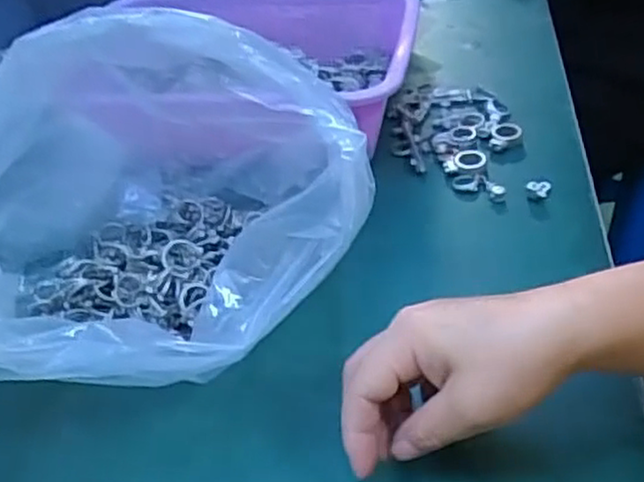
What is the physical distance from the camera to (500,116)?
61.1 cm

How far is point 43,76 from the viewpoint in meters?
0.355

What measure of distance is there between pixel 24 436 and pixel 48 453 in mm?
22

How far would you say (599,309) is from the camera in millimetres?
297

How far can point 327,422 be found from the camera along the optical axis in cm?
39.2

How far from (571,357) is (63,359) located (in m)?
0.240

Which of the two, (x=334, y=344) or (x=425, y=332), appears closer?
(x=425, y=332)

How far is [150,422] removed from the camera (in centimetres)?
40.5

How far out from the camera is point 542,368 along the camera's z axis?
297 mm

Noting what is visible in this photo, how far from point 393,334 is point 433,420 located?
43mm

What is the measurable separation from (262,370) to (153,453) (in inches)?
2.85

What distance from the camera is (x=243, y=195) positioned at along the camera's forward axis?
53.3 cm

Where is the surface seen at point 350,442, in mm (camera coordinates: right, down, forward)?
(14, 94, 325)

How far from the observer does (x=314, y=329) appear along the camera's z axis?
1.425ft

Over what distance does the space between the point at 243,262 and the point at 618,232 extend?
2.901ft

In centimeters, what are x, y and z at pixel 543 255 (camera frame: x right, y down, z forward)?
(15.6, 1.0, 47.8)

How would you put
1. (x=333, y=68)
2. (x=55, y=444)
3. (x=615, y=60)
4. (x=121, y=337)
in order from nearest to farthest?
1. (x=121, y=337)
2. (x=55, y=444)
3. (x=333, y=68)
4. (x=615, y=60)

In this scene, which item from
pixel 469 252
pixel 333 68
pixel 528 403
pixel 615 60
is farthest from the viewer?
pixel 615 60

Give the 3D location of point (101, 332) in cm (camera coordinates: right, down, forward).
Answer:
(-10.6, 4.6, 36.4)

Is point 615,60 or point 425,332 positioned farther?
point 615,60

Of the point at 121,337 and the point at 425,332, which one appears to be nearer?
the point at 425,332

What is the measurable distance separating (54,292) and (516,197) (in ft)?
1.082

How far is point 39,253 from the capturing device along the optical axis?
51.6 cm
